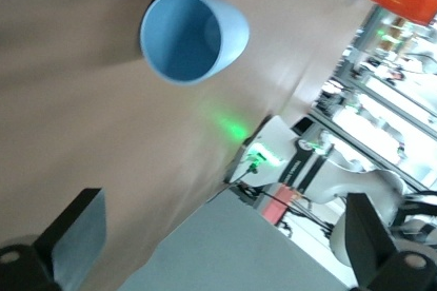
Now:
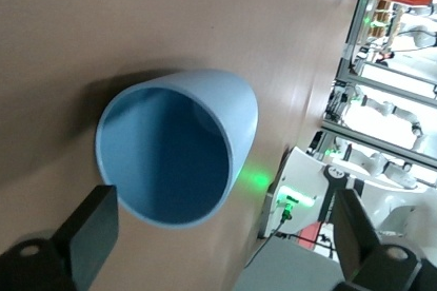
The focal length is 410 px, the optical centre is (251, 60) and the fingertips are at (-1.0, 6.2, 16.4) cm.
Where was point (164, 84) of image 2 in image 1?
out of view
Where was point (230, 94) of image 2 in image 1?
[234, 20]
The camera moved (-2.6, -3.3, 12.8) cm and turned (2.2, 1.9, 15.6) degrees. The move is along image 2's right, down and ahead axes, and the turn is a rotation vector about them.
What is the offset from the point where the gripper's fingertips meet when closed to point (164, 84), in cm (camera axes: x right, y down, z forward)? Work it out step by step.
In image 1: out of view, so can't triangulate
Depth by eye ~ 19.6 cm
Right of the camera = (x - centre x) * depth / focal length = (164 - 251) * 19.6 / 410 = -4.2 cm
Down from the camera = (y - centre y) * depth / focal length = (84 - 60) * 19.6 / 410 = 1.1 cm
Offset = (right, down, depth) - fingertips = (-4.2, 1.1, 19.6) - (-1.0, 6.2, 16.4) = (-3.2, -5.1, 3.2) cm
Between the fingers? no
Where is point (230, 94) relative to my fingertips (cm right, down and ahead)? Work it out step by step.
In image 1: (234, 20)
Lens distortion: small
Corrected for the turn = (234, 20) rotated by (-2.2, -1.9, -15.6) degrees = (213, 43)
Shift in y = 43 - 94 = -51 px
Pixels from centre = 43 - 60 = -17 px
Depth = (focal length * move down - pixels from centre * move ahead) / shift = (410 * (-3.3) - (-17) * 12.8) / (-51) = (-1353 - (-217.6)) / (-51) = -1135.4 / (-51) = 22.3 cm
Right of the camera = (x - centre x) * depth / focal length = (230 - 251) * 22.3 / 410 = -1.1 cm
Down from the camera = (y - centre y) * depth / focal length = (94 - 60) * 22.3 / 410 = 1.8 cm
Offset = (right, down, depth) - fingertips = (-1.1, 1.8, 22.3) - (-1.0, 6.2, 16.4) = (-0.1, -4.4, 5.9) cm
Between the fingers? no
